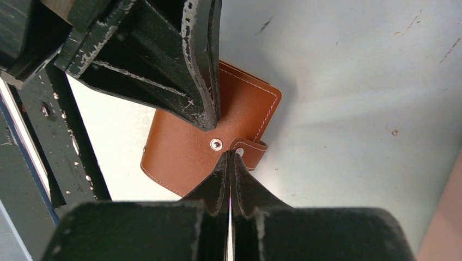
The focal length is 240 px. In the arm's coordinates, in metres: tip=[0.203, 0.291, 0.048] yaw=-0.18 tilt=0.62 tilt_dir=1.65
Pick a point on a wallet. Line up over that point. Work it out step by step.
Wallet: pixel (185, 149)
Where the gripper would land: (239, 138)
Gap right in the image ≈ -0.034 m
Gap up in the image ≈ -0.002 m
Image right, in the arm's axes = (cos(yaw), sin(yaw)) = (cos(-0.18), sin(-0.18)) = (0.984, -0.179)
Image up, in the arm's axes = (-sin(yaw), cos(yaw)) = (0.179, 0.984)
Move = gap right · image right + gap up · image up = -0.034 · (0.984, -0.179) + (-0.002) · (0.179, 0.984) = (-0.034, 0.004) m
Goal = tip + move = (0.203, 0.291) + (-0.034, 0.004) = (0.169, 0.295) m
Distance to move = √((-0.034)² + 0.004²) = 0.034 m
Lined up before moving (within 0.02 m)? 0.034 ≥ 0.02, so no
